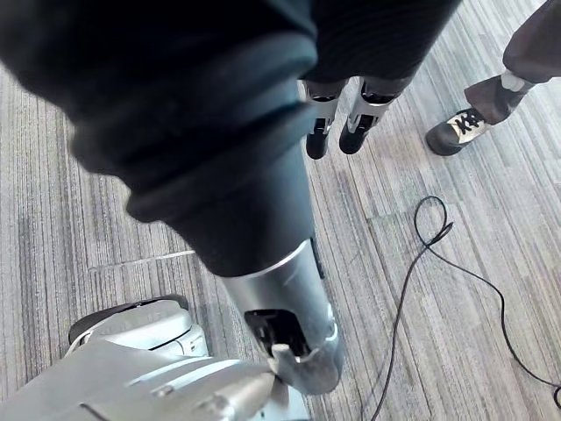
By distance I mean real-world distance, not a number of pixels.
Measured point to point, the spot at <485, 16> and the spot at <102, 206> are 1.386 metres apart.
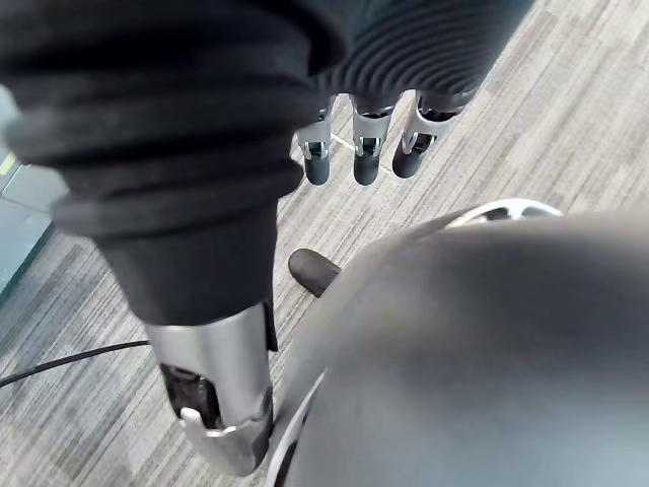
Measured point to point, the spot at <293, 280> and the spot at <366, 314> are 0.475 metres apart.
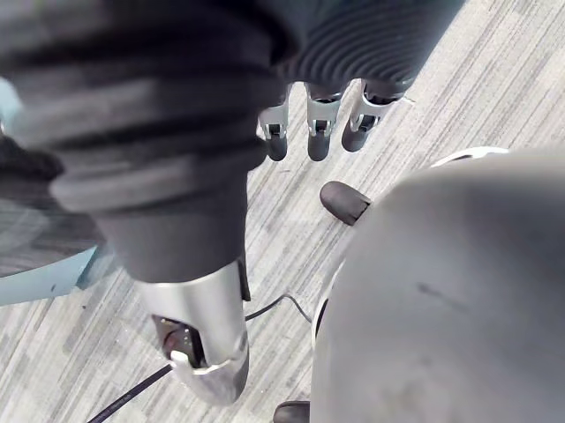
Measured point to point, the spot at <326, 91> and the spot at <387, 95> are 0.032 metres apart.
